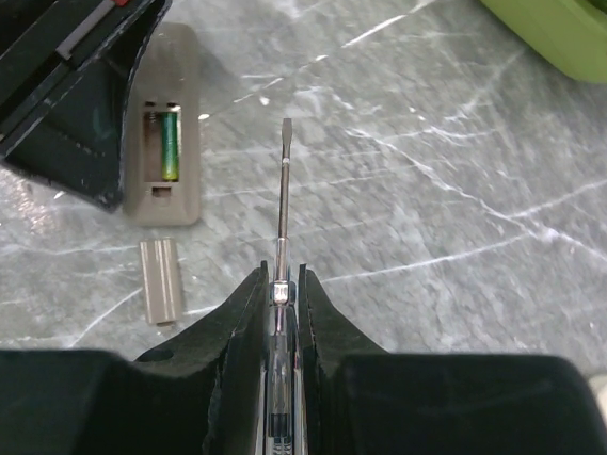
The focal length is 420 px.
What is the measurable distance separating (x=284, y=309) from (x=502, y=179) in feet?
1.008

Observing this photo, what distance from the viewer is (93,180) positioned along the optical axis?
215 mm

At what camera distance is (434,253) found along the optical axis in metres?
0.348

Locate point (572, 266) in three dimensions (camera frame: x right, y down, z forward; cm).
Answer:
(25.1, 3.7, 39.2)

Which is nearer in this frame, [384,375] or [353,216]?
[384,375]

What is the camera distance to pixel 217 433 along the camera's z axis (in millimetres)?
60

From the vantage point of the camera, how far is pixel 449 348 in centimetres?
35.4

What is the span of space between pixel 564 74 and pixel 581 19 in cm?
8.9

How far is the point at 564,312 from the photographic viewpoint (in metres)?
0.391

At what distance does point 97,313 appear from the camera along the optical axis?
0.898 ft

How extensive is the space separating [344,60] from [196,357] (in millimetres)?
295

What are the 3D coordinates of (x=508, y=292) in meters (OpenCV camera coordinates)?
(0.181, 0.057, 0.371)

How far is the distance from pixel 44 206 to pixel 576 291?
44.8cm

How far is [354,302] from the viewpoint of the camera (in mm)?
328

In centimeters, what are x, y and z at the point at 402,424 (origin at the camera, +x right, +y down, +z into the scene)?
(0.7, 1.5, 3.1)

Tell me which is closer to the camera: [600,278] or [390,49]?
[390,49]

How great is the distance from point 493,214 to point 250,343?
0.325 metres

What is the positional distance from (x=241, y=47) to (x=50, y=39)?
0.167m

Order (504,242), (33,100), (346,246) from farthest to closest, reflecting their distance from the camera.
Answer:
(504,242)
(346,246)
(33,100)

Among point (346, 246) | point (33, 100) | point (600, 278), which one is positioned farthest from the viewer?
point (600, 278)

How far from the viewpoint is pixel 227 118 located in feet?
0.972

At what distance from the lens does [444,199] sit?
350 millimetres

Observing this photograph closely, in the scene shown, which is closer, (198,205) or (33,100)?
(33,100)
